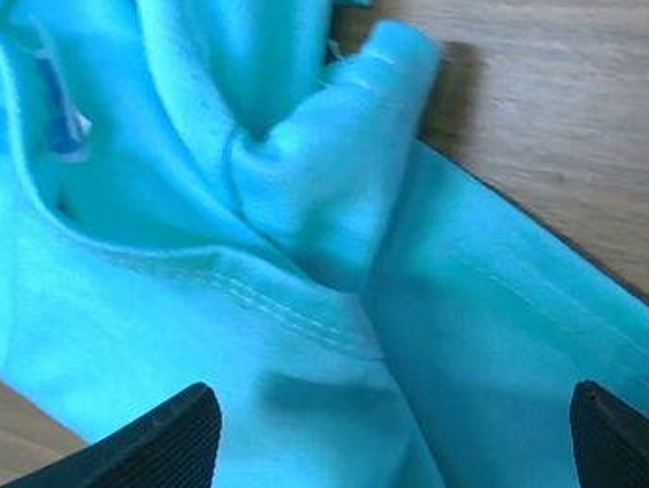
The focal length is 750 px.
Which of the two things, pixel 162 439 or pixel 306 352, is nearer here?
pixel 162 439

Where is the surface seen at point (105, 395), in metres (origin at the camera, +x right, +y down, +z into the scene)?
(-0.052, 0.037, 0.184)

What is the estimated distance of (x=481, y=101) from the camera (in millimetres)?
162

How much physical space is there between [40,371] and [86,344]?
0.99 inches

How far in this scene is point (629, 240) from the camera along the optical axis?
0.490 feet

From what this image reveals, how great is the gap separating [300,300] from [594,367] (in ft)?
0.21

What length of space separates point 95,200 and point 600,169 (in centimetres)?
10.3

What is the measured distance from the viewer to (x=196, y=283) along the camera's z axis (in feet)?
0.53

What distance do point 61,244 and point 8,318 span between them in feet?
0.10

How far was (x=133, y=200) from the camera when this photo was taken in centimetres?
15.8

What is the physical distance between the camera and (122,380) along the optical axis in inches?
6.97

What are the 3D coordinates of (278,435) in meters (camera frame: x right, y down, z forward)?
(-0.010, 0.042, 0.161)

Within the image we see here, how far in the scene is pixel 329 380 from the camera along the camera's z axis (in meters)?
0.15

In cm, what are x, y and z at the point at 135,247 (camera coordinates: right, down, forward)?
(-3.5, 0.1, 14.8)

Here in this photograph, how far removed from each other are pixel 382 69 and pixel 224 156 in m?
0.04

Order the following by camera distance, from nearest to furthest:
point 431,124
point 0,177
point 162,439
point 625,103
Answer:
point 162,439 < point 625,103 < point 431,124 < point 0,177

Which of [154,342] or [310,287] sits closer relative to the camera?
[310,287]

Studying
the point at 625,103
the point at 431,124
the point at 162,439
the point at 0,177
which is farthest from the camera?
the point at 0,177

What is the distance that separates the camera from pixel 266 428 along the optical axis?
0.16 m

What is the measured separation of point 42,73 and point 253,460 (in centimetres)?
9.1

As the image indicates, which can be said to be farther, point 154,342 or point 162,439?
point 154,342

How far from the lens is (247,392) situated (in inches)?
6.37

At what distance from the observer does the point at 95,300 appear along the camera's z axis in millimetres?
181
